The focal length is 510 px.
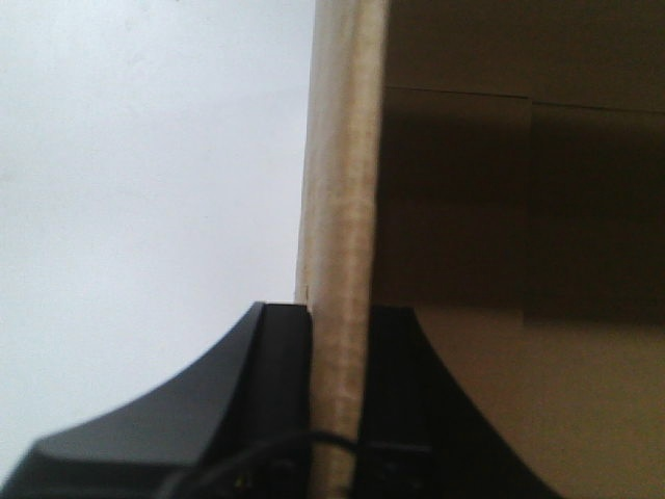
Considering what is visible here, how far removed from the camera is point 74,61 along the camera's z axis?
33.4 centimetres

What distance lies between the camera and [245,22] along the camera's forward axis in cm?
35.0

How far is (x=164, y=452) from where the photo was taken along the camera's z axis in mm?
61

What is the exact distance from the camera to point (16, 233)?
316 mm

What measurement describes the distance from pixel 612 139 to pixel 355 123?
33.8 cm

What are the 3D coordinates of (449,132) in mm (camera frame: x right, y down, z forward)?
(87, -64, 352)

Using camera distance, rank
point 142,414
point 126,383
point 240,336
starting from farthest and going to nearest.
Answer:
1. point 126,383
2. point 240,336
3. point 142,414

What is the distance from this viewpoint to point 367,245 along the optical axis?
0.084 m

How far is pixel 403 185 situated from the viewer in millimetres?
345

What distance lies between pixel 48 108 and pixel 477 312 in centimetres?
30.0

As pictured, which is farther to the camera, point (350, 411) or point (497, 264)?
point (497, 264)

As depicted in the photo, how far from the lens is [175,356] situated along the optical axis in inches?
12.64

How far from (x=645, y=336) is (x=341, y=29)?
13.26 inches

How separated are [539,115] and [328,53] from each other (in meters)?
0.277

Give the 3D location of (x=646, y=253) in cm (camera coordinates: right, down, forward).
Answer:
(22.4, 1.8, 36.1)

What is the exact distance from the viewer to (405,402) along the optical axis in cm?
8.4

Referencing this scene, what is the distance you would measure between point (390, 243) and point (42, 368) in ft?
0.736

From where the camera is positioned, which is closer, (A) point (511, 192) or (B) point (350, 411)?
(B) point (350, 411)

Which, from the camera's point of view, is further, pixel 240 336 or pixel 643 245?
pixel 643 245

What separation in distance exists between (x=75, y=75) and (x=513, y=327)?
0.322 m

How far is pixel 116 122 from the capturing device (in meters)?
0.332

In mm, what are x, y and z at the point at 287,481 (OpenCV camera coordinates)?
(-5, 38, 79)

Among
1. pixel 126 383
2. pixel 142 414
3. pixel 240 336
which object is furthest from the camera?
pixel 126 383
